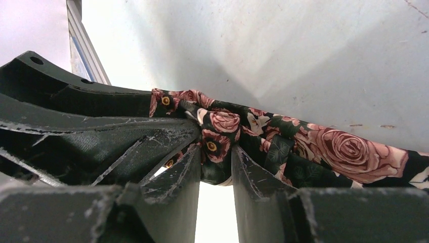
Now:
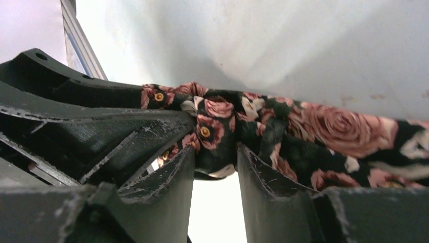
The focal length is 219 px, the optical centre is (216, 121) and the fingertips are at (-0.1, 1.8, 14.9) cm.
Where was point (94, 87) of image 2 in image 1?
[94, 93]
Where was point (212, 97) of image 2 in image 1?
[217, 109]
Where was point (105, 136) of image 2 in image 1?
[109, 146]
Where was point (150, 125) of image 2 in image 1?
[154, 134]
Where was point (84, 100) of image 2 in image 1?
[85, 107]
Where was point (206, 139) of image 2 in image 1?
[212, 153]
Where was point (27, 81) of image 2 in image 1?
[22, 88]
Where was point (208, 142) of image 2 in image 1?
[214, 156]
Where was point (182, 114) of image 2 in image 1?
[188, 123]
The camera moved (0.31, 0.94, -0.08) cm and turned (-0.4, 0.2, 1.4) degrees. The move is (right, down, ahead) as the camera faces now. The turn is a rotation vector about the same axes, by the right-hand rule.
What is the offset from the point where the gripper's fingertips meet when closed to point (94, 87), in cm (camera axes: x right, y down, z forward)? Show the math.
Match in image 1: (94, 93)
Lens distortion: small
Corrected for the turn = (94, 93) rotated by (0.4, -0.2, -1.4) degrees = (92, 94)
Parallax in y = 94 - 87 = 7 px, too small to triangulate
Depth ≈ 15.5 cm
Right of the camera = (x - centre x) · depth / focal length = (94 - 216) · 15.5 / 219 = -8.6 cm
Down from the camera = (y - centre y) · depth / focal length = (87 - 121) · 15.5 / 219 = -2.4 cm
From the fingertips = (right, down, depth) - fingertips = (-8.6, -2.4, 15.5) - (-0.1, 1.8, 14.9) = (-8.5, -4.2, 0.6) cm
Is that point where the fingertips would close? no
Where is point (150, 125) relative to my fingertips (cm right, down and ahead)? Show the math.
Match in image 1: (154, 134)
Lens distortion: small
Corrected for the turn = (154, 134) rotated by (0.4, -0.2, -1.4) degrees = (154, 134)
Parallax in y = 134 - 125 = 9 px, too small to triangulate
Depth ≈ 13.8 cm
Right of the camera = (x - centre x) · depth / focal length = (150 - 216) · 13.8 / 219 = -4.2 cm
Down from the camera = (y - centre y) · depth / focal length = (125 - 121) · 13.8 / 219 = 0.3 cm
From the fingertips = (right, down, depth) - fingertips = (-4.2, 0.3, 13.8) - (-0.1, 1.8, 14.9) = (-4.1, -1.5, -1.1) cm
Is that point where the fingertips would close? no
